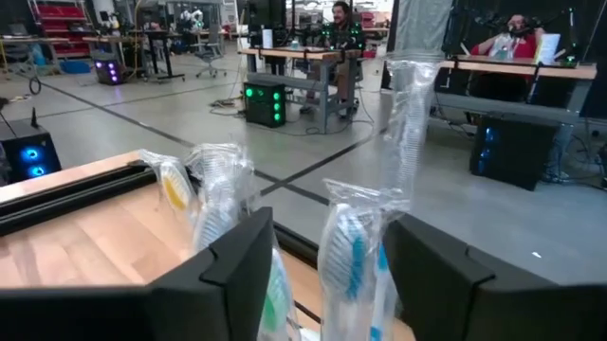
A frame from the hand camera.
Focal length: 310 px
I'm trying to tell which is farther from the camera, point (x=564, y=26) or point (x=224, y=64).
point (x=224, y=64)
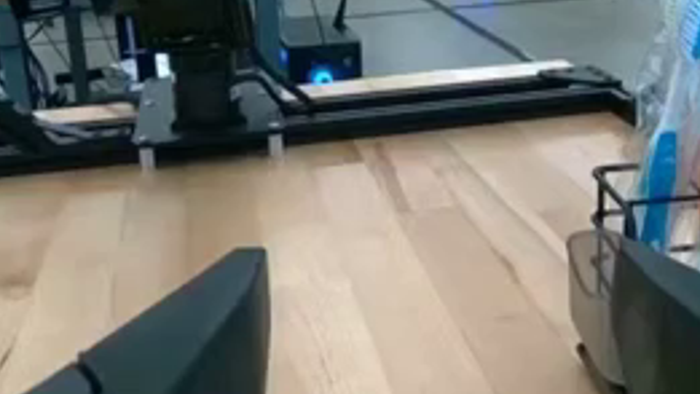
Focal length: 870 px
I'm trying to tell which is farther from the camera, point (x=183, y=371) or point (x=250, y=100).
point (x=250, y=100)
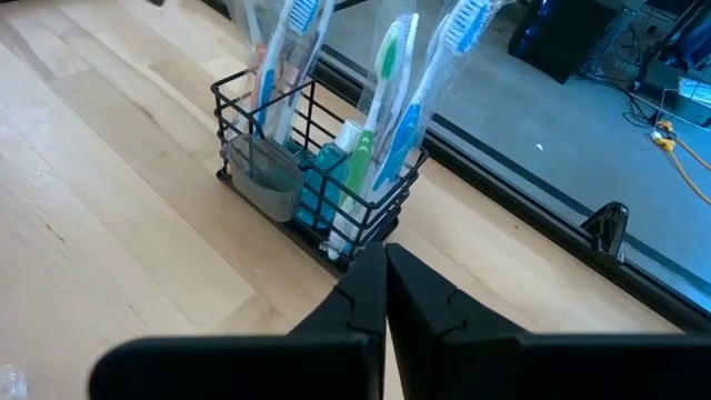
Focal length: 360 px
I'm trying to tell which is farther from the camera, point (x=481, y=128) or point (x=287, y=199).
point (x=481, y=128)
